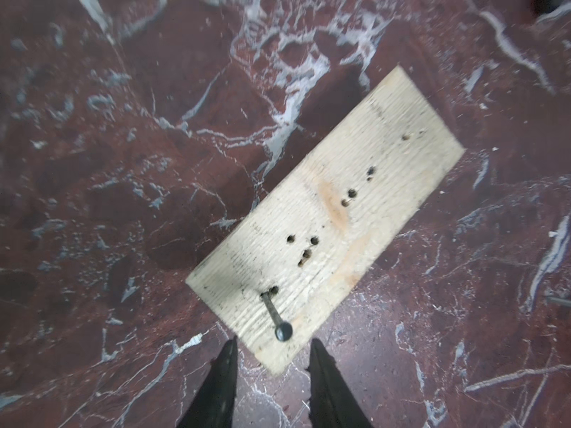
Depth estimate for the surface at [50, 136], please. around 15.7 cm
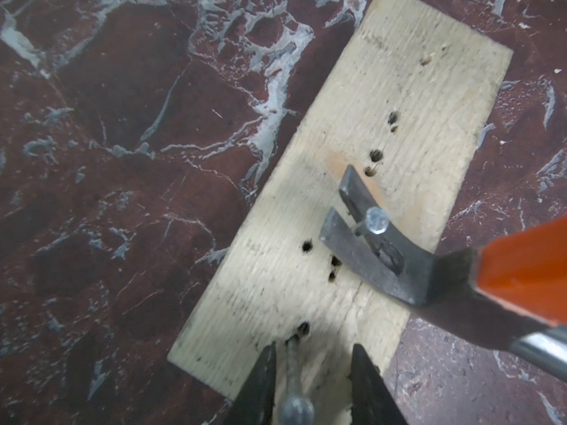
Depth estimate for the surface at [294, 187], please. around 11.3 cm
